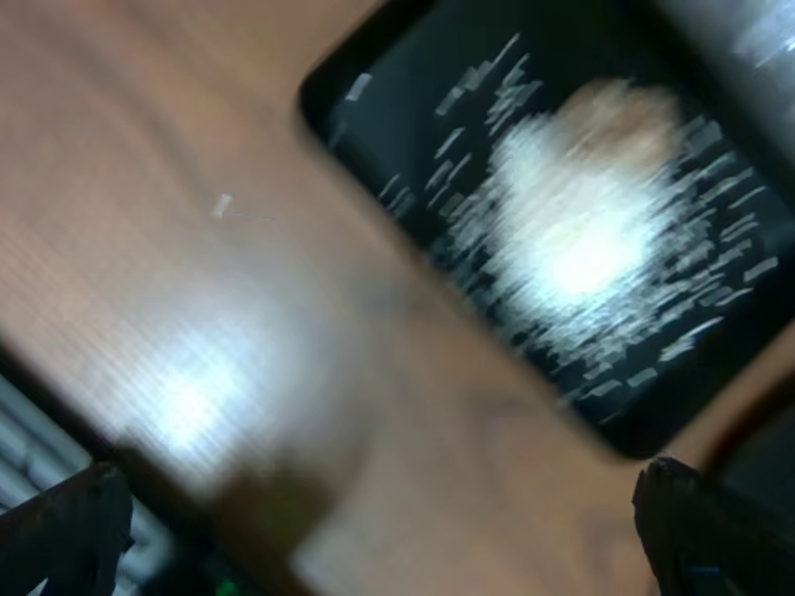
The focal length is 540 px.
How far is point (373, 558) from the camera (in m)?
0.322
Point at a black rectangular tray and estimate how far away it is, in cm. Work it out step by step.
Location: (449, 67)
Edges: (456, 286), (701, 65)
Span in the image = sqrt((701 - 456)^2 + (286 - 65)^2) = 330 px
Real span ≈ 18.3 cm
Depth = focal length * real span / span in the image = 540 * 18.3 / 330 = 29.9 cm
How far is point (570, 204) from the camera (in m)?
0.305
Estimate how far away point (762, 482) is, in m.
0.329
